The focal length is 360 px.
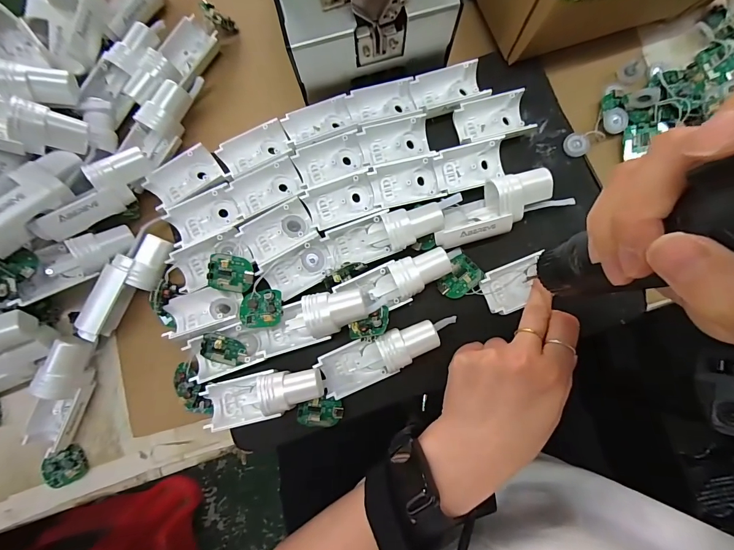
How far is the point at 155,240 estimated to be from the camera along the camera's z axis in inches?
11.37

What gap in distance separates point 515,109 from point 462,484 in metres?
0.287

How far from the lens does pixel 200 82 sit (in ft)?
1.031

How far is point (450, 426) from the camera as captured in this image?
0.237 meters

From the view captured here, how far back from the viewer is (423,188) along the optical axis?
295 mm

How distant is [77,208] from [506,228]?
1.046ft

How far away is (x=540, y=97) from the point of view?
30.9 centimetres

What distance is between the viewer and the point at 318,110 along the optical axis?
0.989 ft

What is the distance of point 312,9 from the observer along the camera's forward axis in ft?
0.819

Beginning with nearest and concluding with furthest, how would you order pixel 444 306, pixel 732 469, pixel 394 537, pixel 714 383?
pixel 714 383 → pixel 394 537 → pixel 444 306 → pixel 732 469

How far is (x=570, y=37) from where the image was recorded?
0.299 meters

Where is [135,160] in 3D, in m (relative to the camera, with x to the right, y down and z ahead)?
(-0.183, -0.091, 0.283)

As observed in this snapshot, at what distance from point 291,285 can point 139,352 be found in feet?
0.495

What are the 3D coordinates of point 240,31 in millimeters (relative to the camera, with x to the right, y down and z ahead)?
(-118, -228, 334)

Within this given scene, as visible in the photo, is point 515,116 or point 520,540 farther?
point 515,116

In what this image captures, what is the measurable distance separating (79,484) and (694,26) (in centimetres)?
65.3

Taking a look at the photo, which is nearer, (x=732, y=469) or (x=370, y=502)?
(x=370, y=502)

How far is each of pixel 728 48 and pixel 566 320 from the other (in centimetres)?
29.3

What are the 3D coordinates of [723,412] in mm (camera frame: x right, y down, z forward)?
(173, 67, 174)

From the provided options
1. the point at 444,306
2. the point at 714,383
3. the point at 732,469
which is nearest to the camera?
the point at 714,383

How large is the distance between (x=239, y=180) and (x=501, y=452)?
10.73 inches

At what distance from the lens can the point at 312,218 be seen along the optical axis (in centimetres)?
29.8

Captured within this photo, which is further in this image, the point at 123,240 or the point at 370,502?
the point at 123,240
